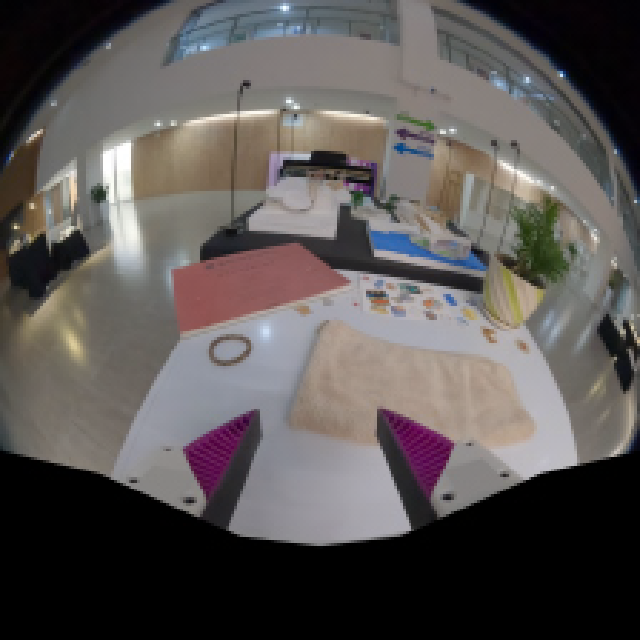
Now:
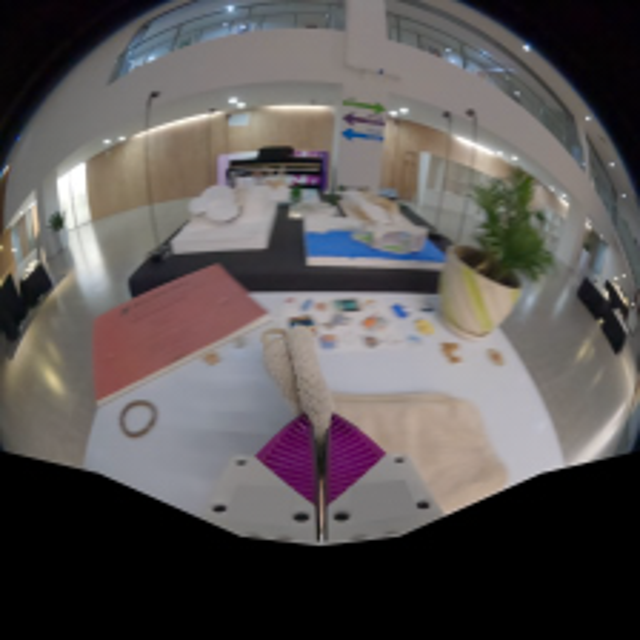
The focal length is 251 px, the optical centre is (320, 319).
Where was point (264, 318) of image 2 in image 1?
[347, 287]
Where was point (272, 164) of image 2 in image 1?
[325, 168]
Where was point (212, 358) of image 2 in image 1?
[305, 310]
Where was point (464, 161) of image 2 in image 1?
[506, 187]
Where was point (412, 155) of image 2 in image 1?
[458, 175]
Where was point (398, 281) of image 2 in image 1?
[447, 281]
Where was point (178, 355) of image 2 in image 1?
[272, 304]
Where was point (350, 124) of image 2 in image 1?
[401, 138]
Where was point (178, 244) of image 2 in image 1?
[253, 223]
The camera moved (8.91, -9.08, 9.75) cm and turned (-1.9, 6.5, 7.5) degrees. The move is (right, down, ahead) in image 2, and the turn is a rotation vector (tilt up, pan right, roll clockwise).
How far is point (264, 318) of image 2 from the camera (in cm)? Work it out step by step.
In image 1: (347, 287)
Lens distortion: small
With the camera's turn undone = (347, 287) rotated by (1.9, -6.5, -7.5) degrees = (314, 277)
Parallax in x = 314 − 264 = 50 px
Pixels from centre = 314 − 320 = -6 px
Depth = (focal length × move right − pixels from centre × move ahead) ÷ parallax = (251 × 8.91 − (-6) × 9.75) ÷ 50 = (2236.41 − (-58.5)) ÷ 50 = 2294.91 ÷ 50 = 45.9 cm
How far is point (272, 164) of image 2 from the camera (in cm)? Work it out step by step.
In image 1: (325, 168)
Lens distortion: too large to triangulate
Depth by eye ≈ 298.6 cm
